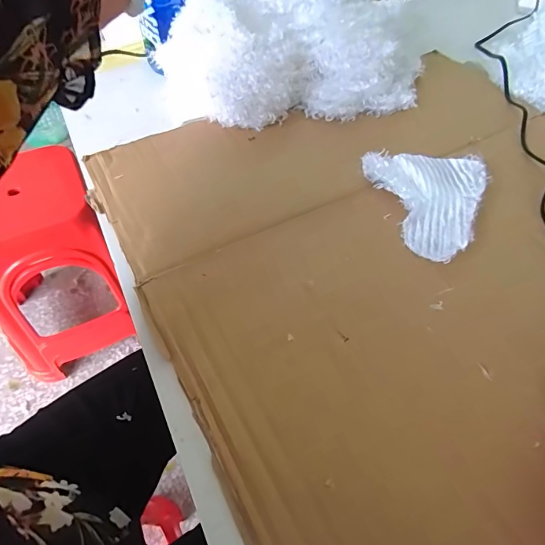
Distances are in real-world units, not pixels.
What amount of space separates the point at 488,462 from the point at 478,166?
28.0cm

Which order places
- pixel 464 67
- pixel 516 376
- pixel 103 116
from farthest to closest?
1. pixel 464 67
2. pixel 103 116
3. pixel 516 376

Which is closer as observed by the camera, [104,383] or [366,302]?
[366,302]

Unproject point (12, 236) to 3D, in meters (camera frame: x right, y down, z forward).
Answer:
(-0.515, -0.070, 0.785)

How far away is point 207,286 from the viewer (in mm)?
322

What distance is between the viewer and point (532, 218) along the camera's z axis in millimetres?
373

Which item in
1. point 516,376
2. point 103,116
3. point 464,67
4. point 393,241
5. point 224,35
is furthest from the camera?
point 464,67

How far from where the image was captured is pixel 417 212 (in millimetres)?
361

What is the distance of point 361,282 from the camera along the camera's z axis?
1.068 feet

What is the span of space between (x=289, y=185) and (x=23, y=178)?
0.758 meters

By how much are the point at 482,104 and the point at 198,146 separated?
1.165ft

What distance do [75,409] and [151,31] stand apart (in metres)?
0.482

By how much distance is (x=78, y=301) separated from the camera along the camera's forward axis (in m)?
1.277

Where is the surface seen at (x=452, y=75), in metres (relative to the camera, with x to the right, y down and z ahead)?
(0.247, -0.269, 0.542)

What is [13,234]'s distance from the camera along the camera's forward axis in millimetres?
784

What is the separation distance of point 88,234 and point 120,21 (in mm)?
423

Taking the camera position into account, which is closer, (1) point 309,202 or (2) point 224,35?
(1) point 309,202

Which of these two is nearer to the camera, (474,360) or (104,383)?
(474,360)

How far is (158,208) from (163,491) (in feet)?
2.668

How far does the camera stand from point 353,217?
1.233 feet

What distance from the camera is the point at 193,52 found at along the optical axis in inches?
19.22

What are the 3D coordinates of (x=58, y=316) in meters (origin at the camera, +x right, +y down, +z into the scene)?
(-0.675, 0.137, 1.247)

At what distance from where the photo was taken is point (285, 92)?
0.443 meters
